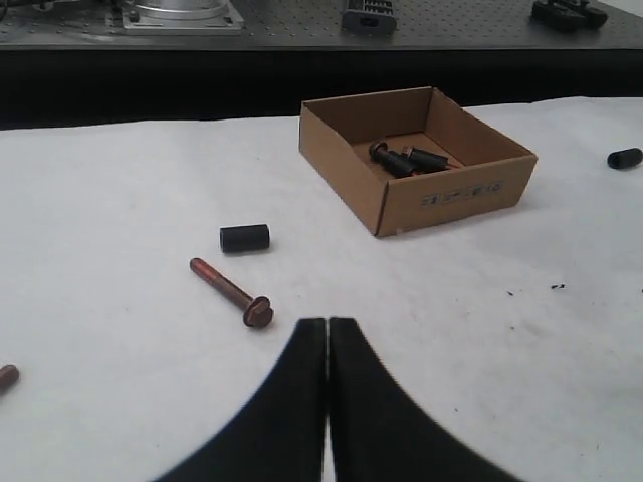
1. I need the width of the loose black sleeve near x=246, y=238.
2 cm
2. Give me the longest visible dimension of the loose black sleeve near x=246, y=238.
3 cm
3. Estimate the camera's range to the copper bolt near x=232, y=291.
30 cm
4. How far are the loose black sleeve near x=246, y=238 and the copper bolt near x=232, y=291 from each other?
5 cm
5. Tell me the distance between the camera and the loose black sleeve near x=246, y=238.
34 cm
